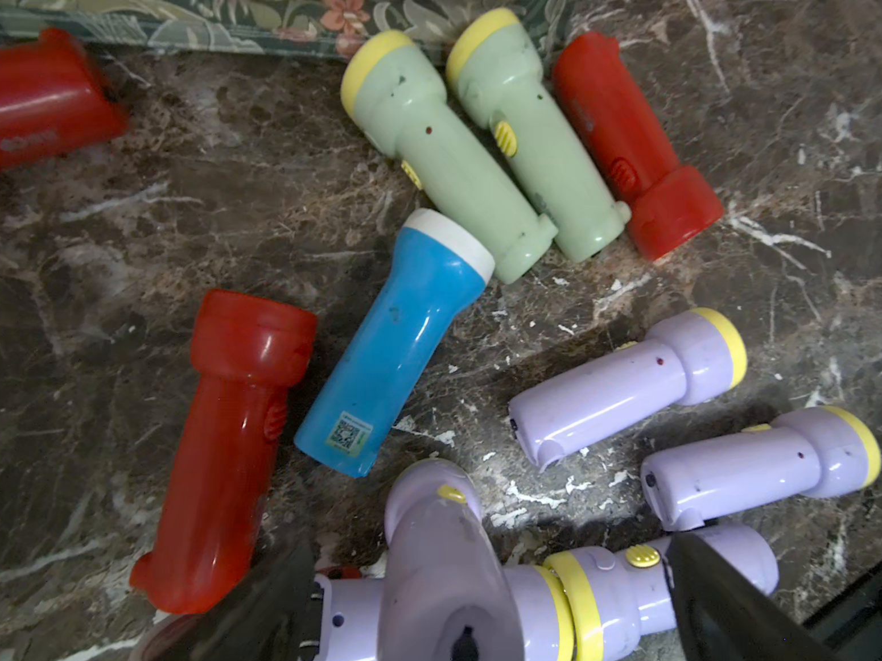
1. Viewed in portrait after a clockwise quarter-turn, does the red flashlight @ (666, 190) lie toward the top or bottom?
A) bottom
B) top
A
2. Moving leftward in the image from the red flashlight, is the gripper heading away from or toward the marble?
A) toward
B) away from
B
